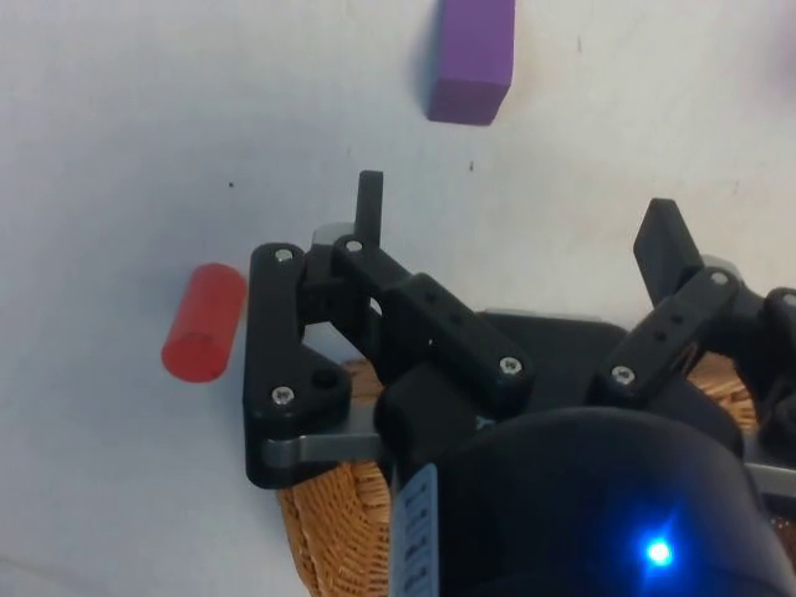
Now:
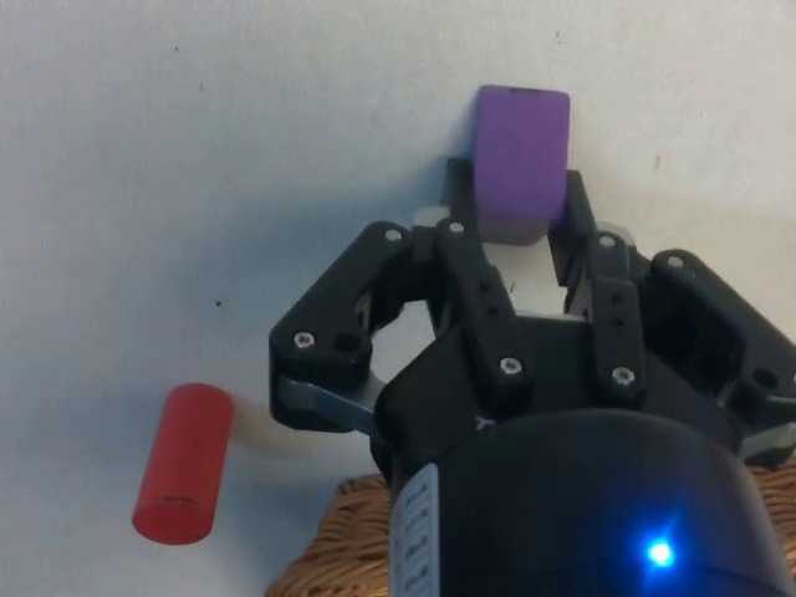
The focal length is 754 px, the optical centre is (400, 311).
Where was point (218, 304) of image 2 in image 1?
[230, 185]
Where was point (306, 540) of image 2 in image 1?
hidden
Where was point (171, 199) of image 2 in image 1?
[192, 88]
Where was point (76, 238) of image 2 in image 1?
[118, 124]
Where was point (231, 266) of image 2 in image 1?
[242, 149]
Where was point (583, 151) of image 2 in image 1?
[519, 36]
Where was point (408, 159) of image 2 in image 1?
[380, 47]
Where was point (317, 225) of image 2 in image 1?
[310, 110]
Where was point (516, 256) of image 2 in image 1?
[474, 135]
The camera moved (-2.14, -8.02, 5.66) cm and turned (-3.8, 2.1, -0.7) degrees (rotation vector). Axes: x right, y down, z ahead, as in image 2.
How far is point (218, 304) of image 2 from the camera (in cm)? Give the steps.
In image 1: (230, 185)
Lens distortion: small
Without the rotation = (230, 185) rotated by (3.8, -2.1, 0.7) degrees = (200, 129)
Parallax in y = 129 - 304 = -175 px
Pixels from centre = 129 - 311 = -182 px
Depth = (focal length * move down - pixels from centre * move ahead) / parallax = (754 * (-8.02) - (-182) * 5.66) / (-175) = (-6047.08 - (-1030.12)) / (-175) = -5016.96 / (-175) = 28.7 cm
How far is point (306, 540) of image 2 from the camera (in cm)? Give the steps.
In image 1: hidden, so can't triangulate
Estimated depth ~ 39.7 cm
